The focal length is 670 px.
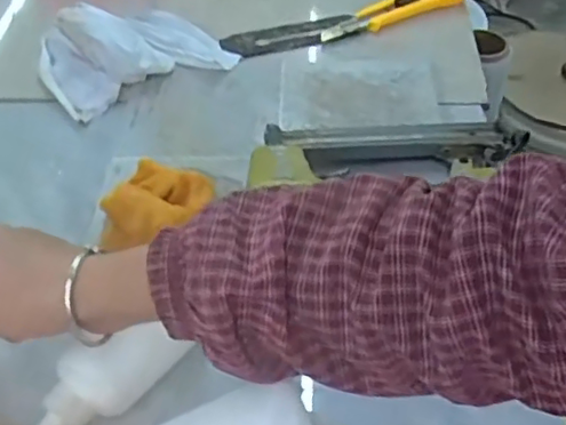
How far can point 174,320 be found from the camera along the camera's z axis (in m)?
0.348

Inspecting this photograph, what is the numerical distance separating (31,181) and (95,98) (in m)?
0.108

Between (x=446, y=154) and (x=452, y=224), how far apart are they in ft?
0.917

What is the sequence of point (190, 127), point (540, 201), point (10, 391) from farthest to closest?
point (190, 127) > point (10, 391) > point (540, 201)

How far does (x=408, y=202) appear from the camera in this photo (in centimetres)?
31.0

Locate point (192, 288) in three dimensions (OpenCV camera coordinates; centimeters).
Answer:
(-4.3, 3.6, 32.2)

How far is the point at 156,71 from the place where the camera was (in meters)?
0.662

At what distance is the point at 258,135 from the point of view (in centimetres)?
61.8

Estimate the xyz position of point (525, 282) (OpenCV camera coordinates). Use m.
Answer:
(0.103, 0.030, 0.284)

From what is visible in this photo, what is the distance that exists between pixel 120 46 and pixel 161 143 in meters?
0.110

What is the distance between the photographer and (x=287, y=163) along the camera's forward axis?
0.497m

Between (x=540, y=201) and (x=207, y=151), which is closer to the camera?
(x=540, y=201)

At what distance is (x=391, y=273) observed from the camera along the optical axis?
0.996 ft

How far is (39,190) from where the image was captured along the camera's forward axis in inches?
23.79

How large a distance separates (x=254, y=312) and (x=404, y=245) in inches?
3.18

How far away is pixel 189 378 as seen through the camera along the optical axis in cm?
44.0

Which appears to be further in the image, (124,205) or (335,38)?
(335,38)

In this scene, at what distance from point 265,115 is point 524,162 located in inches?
14.43

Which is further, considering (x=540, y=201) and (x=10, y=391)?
(x=10, y=391)

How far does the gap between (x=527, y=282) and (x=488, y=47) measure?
3.040 feet

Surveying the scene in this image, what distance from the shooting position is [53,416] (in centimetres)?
39.8

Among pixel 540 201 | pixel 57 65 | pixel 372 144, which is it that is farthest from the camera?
pixel 57 65

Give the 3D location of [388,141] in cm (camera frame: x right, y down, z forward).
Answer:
(8.9, -6.1, 56.4)
